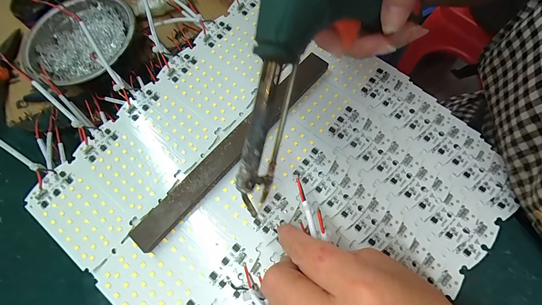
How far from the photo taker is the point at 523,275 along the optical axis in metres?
0.20

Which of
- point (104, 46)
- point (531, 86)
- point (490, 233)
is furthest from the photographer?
point (104, 46)

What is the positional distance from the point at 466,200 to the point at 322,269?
0.518 ft

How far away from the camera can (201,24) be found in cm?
27.3

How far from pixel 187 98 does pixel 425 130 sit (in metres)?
0.22

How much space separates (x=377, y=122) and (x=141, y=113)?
0.693 ft

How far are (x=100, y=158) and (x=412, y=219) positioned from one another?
26.6cm

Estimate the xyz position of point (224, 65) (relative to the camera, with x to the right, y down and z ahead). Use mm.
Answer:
(-44, -84, 257)

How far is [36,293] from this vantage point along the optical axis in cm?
24.2

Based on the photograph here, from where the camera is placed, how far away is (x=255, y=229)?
0.690ft

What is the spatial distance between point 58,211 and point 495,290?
0.34 metres

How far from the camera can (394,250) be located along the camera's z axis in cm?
21.1

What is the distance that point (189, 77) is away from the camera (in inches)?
9.96

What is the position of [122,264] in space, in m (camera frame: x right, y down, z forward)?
(-0.114, 0.086, 0.206)

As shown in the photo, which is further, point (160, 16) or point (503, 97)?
point (160, 16)

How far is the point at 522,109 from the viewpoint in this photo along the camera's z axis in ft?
0.65

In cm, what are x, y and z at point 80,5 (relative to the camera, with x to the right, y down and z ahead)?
(-22.8, -17.6, 32.1)

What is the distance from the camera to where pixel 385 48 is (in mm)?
193

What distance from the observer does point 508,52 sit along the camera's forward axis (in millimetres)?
218

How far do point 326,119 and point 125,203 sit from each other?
7.21 inches

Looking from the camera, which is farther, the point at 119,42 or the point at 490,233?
the point at 119,42

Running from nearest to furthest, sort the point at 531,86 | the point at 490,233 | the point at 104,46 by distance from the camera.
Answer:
1. the point at 531,86
2. the point at 490,233
3. the point at 104,46
